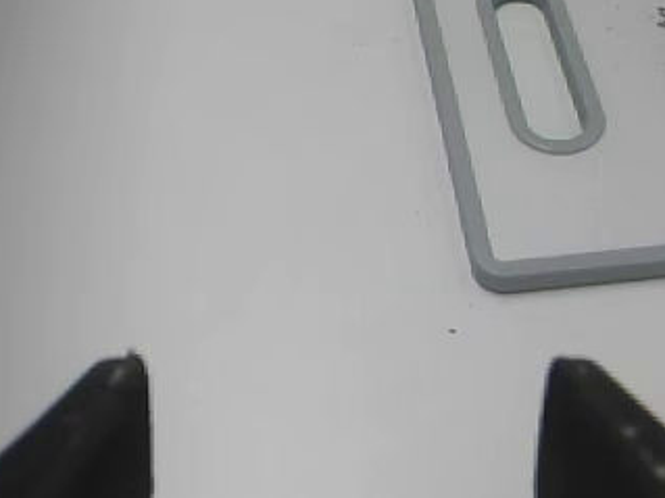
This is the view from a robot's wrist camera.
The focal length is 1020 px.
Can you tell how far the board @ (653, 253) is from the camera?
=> Maybe 390 mm.
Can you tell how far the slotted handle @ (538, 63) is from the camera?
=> Maybe 454 mm.
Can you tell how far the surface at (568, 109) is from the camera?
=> Maybe 437 mm.
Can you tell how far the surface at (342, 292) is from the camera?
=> Maybe 396 mm.
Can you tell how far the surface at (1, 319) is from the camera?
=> Maybe 397 mm.
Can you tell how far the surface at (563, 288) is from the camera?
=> Maybe 392 mm.
